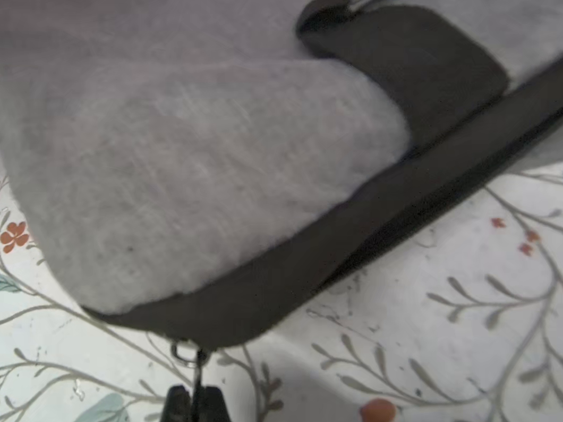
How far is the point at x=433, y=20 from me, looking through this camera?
5.4 inches.

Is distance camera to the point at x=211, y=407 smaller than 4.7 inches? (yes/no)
Yes.

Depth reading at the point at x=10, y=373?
5.0 inches.

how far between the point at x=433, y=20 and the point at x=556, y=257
3.2 inches.

